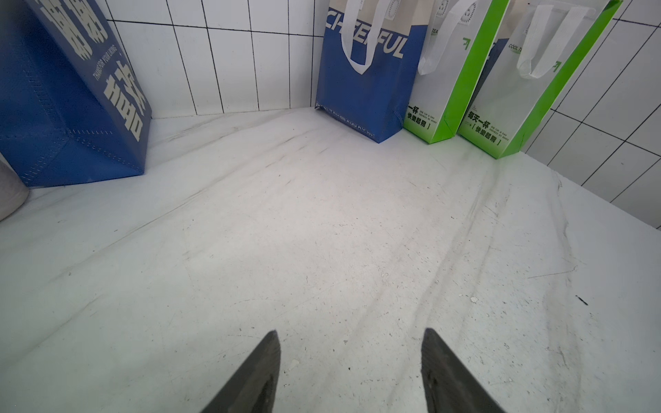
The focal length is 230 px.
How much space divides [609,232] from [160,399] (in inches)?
24.91

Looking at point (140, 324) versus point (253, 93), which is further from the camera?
point (253, 93)

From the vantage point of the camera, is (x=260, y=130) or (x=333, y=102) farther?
(x=333, y=102)

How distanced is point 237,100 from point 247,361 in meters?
0.552

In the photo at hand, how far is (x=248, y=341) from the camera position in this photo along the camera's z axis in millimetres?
196

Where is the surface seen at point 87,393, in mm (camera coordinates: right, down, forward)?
(-176, 119, 159)

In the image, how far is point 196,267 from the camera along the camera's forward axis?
0.232 meters

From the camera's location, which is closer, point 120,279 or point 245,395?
point 245,395

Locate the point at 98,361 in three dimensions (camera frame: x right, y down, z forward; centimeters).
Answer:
(-18.1, 10.6, 17.1)

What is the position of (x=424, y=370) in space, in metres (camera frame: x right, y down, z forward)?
(0.031, 0.058, 0.088)

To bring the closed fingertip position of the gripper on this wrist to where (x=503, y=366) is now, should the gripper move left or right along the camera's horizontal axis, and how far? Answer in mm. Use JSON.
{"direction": "right", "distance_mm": 150}

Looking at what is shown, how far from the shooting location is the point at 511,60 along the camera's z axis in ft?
1.534

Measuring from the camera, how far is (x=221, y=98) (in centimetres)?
49.4

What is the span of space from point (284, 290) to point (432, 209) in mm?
247

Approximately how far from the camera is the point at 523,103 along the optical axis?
464 millimetres

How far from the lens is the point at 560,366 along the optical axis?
0.740 feet

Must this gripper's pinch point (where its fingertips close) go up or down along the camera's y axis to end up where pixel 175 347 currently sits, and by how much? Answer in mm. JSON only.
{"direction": "down", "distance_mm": 54}

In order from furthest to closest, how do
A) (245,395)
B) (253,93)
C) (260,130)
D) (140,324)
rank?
(253,93)
(260,130)
(140,324)
(245,395)

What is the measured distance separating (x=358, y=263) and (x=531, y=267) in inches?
9.31

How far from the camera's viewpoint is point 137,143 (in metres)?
0.313

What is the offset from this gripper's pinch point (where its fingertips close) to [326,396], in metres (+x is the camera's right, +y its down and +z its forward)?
(-0.012, 0.087, 0.084)

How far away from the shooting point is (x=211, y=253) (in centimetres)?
24.5

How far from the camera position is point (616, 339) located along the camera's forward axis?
25.6cm

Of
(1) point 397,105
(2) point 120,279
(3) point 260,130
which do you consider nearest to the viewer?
(2) point 120,279

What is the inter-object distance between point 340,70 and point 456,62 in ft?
0.709

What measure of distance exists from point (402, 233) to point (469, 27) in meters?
0.364

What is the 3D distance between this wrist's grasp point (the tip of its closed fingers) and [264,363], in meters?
0.032
